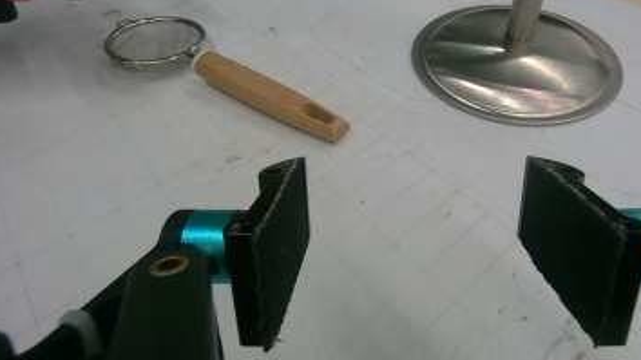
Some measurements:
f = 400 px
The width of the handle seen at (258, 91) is 2 cm.
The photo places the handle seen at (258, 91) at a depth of 24 cm.
